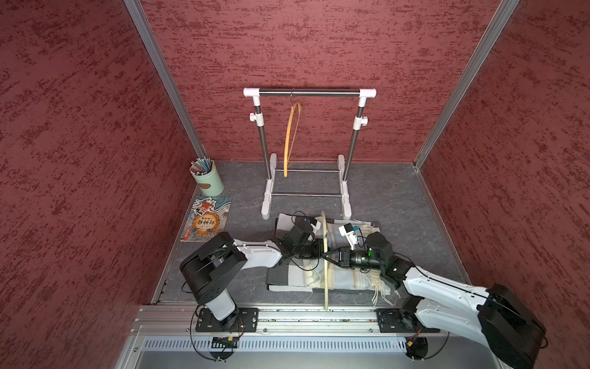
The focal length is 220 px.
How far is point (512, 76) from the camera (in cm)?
72.0
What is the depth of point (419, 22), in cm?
75.8
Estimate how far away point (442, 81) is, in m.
0.918
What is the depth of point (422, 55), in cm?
83.8
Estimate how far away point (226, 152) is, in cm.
121.9
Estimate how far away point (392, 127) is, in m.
1.094
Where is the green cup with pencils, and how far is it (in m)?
(203, 169), 1.039 m
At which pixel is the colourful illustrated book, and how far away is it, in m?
(205, 212), 1.017 m
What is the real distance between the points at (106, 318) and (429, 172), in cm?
142.6
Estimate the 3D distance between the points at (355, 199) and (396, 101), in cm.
47.8
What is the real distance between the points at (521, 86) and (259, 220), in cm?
103.7
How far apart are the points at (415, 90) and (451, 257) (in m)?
0.716
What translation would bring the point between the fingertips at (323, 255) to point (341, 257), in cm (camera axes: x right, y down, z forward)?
5.6, -0.9, -5.2
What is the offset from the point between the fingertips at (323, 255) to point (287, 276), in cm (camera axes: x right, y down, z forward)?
-12.8, 10.3, 6.9
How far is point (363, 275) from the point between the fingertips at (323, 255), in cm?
18.9
